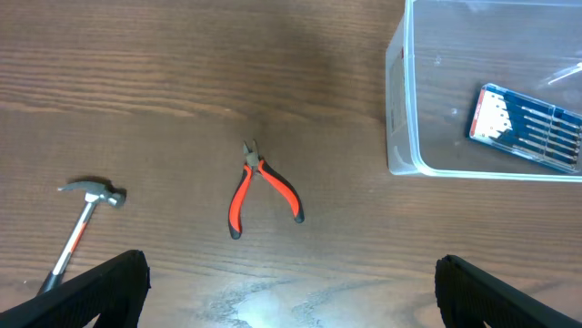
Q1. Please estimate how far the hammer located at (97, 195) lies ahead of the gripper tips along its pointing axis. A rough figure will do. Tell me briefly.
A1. Approx. 200 millimeters.

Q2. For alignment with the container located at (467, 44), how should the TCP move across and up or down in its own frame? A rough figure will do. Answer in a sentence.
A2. Move 225 millimeters to the right and 45 millimeters up.

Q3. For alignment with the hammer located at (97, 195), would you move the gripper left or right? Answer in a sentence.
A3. Pretty sure it's left.

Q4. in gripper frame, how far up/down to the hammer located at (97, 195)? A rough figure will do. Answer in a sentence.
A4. The up/down move of the end effector in its own frame that lines it up with the hammer located at (97, 195) is 99 millimeters down.

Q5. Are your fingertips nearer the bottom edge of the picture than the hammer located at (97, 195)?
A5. Yes.

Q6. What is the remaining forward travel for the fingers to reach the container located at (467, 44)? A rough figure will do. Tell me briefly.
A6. Still 336 millimeters.

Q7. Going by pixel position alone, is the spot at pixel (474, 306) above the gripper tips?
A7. No.

